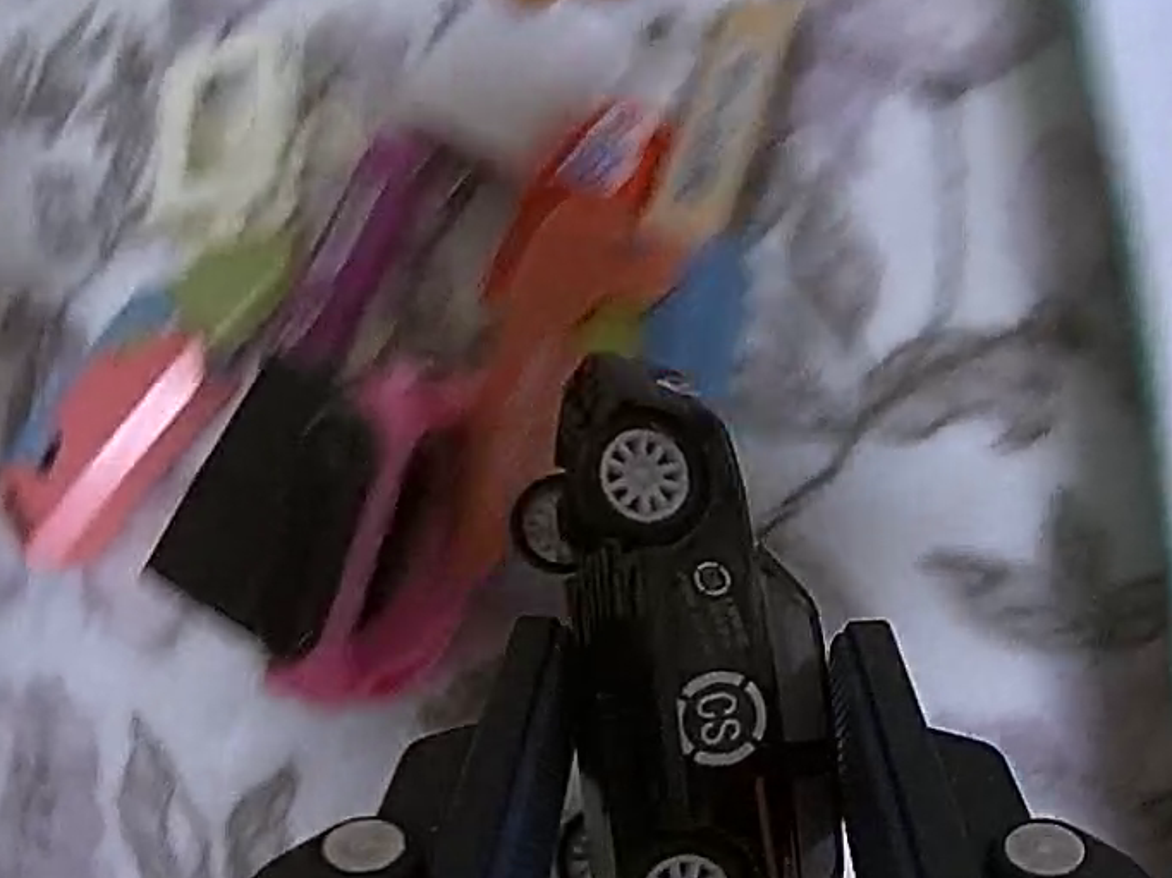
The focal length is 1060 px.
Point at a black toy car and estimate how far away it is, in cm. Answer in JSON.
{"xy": [703, 854], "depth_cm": 9.8}
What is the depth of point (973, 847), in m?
0.079
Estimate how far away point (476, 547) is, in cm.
18.0
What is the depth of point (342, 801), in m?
0.194
